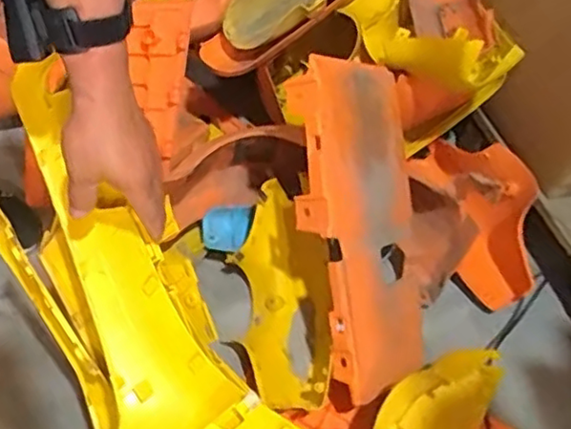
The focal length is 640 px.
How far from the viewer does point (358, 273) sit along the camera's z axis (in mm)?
782

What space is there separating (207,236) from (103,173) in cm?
43.7

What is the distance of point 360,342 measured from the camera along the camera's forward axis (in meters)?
0.79

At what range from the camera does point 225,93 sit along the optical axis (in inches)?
47.68

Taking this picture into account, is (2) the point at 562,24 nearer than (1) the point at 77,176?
No

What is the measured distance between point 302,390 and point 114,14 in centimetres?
56.4

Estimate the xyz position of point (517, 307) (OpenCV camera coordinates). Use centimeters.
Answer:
(32.7, 13.0, 98.0)

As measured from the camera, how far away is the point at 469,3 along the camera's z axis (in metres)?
1.03

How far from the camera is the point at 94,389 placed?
69.0 cm

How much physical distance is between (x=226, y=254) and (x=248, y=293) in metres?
0.09

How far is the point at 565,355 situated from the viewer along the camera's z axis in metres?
0.99

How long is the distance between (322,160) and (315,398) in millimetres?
281

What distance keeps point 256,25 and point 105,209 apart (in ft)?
1.61

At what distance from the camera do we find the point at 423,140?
3.549ft

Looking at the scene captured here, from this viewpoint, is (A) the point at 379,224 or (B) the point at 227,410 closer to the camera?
(B) the point at 227,410

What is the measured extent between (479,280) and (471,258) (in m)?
0.04

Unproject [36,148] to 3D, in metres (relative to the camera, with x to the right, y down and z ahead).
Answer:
(-0.247, -0.065, 0.602)

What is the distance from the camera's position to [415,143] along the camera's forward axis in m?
1.09

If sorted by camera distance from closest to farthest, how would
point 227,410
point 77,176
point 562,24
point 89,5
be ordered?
point 89,5 → point 77,176 → point 227,410 → point 562,24

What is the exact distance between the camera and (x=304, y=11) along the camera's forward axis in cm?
94.4

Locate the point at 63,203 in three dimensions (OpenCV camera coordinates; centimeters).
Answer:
(-21.8, -1.0, 60.1)

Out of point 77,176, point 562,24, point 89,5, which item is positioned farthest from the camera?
point 562,24

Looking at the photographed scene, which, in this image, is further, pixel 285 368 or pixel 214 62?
pixel 214 62
